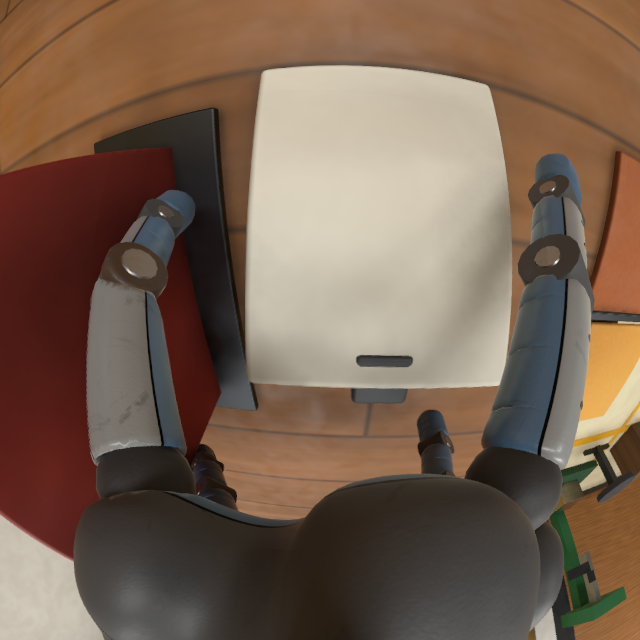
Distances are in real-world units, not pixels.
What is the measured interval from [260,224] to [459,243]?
0.091m

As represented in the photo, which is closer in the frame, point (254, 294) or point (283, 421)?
point (254, 294)

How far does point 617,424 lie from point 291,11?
3136 millimetres

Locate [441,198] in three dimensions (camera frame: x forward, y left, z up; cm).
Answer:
(11.9, -5.6, 5.6)

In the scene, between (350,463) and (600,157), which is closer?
(600,157)

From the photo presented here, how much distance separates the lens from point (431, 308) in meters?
0.125

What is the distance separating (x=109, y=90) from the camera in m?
0.121

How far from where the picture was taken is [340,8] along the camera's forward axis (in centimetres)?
9.8

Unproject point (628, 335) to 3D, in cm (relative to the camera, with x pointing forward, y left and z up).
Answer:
(17.1, -29.9, -1.5)

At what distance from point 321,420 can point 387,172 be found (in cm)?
21.9

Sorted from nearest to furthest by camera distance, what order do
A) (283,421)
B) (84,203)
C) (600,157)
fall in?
(84,203), (600,157), (283,421)

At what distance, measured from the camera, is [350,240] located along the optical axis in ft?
0.408

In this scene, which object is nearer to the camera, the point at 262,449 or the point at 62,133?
the point at 62,133

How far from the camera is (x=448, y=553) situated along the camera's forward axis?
2.1 centimetres

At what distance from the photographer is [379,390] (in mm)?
136

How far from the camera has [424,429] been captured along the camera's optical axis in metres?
0.193

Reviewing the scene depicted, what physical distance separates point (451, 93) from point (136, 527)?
7.77 inches

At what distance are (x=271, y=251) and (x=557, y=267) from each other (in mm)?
110

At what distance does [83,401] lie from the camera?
3.53 inches

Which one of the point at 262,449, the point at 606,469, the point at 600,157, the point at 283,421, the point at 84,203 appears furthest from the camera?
the point at 606,469

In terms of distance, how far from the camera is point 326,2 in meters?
0.096

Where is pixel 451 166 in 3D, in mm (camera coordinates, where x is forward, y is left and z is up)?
(117, -62, 73)

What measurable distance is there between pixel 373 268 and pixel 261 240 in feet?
0.169
